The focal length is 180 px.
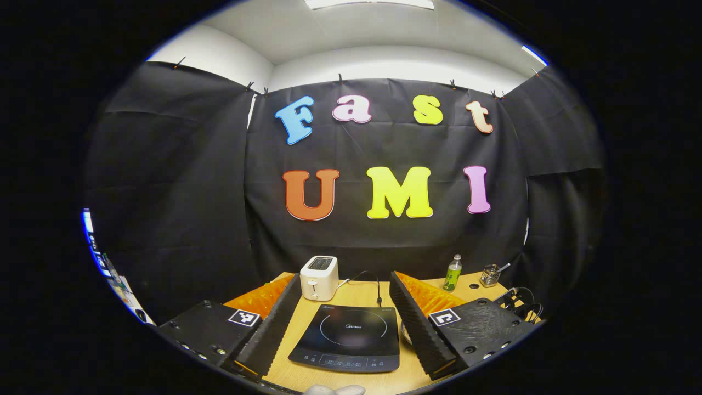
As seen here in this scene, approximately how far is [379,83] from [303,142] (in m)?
0.655

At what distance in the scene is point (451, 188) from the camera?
32.33 inches

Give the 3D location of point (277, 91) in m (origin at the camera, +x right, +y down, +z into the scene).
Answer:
(-0.519, -0.887, 0.958)

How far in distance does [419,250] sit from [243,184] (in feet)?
3.483

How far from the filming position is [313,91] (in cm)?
92.6

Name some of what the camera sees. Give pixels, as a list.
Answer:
- cooktop [348,337]

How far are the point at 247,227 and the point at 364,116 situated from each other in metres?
0.996

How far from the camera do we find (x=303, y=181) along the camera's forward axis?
0.920 meters

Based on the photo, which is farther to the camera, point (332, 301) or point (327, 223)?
point (327, 223)

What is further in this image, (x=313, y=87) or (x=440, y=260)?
(x=313, y=87)

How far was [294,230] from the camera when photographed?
0.906 metres

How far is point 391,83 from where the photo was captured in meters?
0.854

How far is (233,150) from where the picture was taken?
82.2 cm

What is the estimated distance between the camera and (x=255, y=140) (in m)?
0.939

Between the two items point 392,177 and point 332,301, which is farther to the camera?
point 392,177

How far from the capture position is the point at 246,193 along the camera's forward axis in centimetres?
90.6

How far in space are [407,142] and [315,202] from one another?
612 millimetres

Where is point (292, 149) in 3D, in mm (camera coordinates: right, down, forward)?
(-332, -334, 943)
